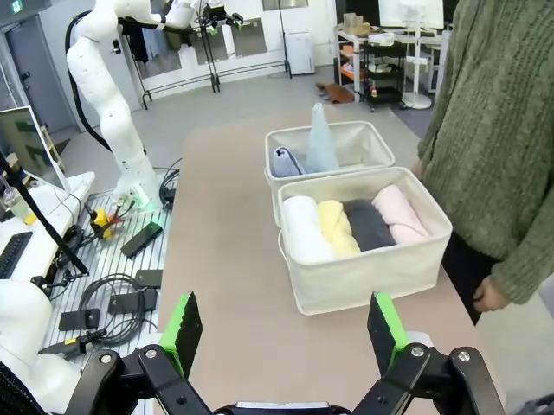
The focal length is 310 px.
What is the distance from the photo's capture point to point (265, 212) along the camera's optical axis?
0.79m

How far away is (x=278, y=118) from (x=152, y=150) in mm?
2252

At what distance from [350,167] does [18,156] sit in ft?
4.71

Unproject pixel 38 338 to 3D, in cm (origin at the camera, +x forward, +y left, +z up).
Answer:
(36.8, 37.9, -19.6)

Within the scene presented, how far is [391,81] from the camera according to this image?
9.858 feet

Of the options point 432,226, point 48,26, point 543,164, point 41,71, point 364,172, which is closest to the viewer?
point 543,164

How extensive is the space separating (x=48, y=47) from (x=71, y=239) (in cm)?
395.2

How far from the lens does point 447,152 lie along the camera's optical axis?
58.1 centimetres

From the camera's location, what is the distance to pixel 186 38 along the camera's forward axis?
3582mm

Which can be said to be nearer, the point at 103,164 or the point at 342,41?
the point at 103,164

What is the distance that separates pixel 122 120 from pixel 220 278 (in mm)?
625

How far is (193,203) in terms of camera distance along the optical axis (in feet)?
2.79

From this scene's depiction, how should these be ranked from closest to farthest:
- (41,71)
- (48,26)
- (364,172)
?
(364,172)
(48,26)
(41,71)

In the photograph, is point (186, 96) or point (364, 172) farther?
point (186, 96)

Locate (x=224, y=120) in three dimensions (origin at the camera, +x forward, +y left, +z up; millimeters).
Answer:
(3234, 565, 1010)

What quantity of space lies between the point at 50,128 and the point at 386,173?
495.9cm

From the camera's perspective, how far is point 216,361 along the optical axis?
51.4 cm

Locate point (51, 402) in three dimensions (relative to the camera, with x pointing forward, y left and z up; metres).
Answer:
(0.366, 0.388, -0.322)

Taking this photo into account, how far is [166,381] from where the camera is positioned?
0.08 metres

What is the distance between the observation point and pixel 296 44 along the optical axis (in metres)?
3.79

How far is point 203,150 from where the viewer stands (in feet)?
3.49

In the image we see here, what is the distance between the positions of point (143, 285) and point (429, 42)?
3570mm

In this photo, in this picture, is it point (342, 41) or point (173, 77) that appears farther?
point (173, 77)
